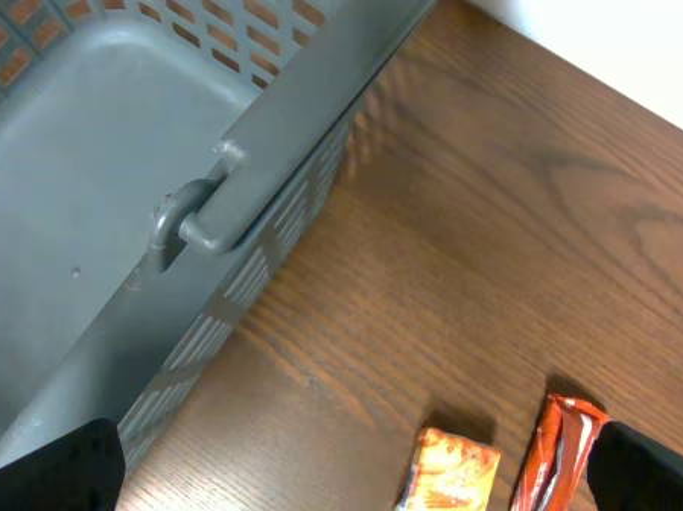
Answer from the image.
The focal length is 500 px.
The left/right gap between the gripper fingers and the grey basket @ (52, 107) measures 24 cm to the left.
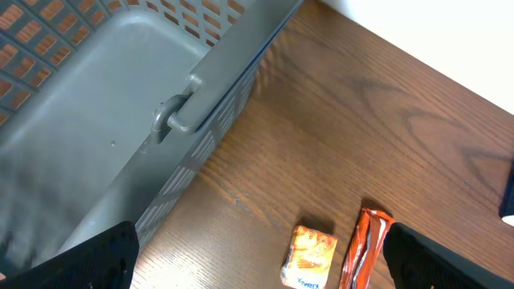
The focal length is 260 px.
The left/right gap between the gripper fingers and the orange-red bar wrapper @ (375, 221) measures 16 cm to the right.
